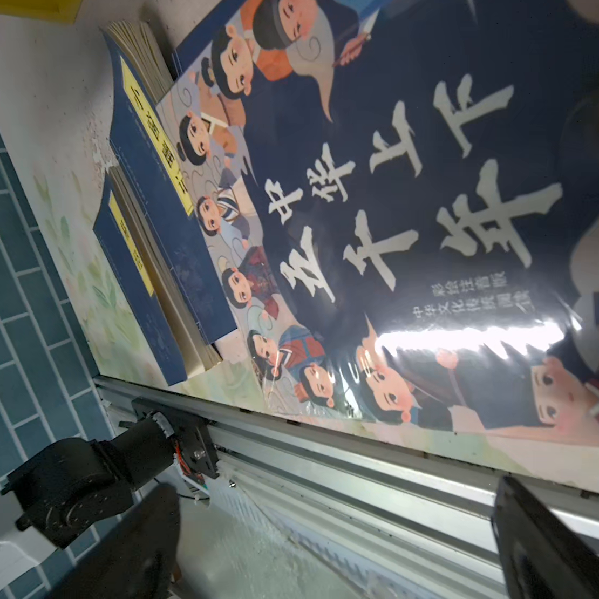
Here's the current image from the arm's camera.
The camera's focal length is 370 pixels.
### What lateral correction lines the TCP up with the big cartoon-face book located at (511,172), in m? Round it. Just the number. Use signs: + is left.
-0.05

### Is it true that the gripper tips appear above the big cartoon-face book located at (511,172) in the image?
no

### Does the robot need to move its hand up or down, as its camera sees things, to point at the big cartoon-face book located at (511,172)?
up

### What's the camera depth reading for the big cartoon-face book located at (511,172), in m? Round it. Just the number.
0.10

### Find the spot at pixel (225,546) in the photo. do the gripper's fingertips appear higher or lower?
higher

